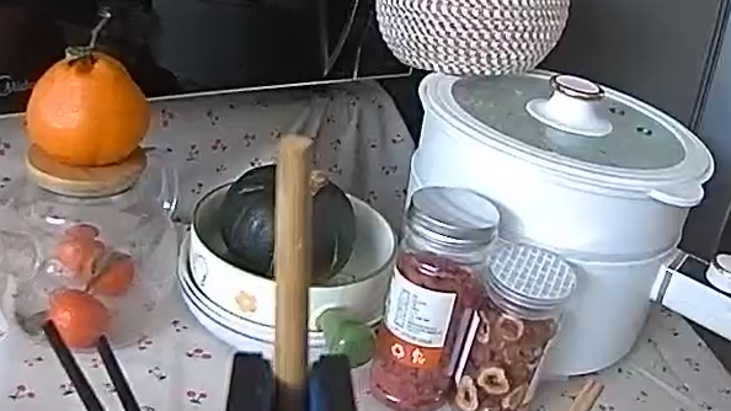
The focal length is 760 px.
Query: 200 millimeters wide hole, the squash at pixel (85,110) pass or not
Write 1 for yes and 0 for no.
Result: 1
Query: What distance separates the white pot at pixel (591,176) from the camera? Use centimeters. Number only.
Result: 45.0
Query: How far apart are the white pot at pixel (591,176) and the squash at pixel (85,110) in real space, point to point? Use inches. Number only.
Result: 12.6
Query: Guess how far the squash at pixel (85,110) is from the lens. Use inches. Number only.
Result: 18.1
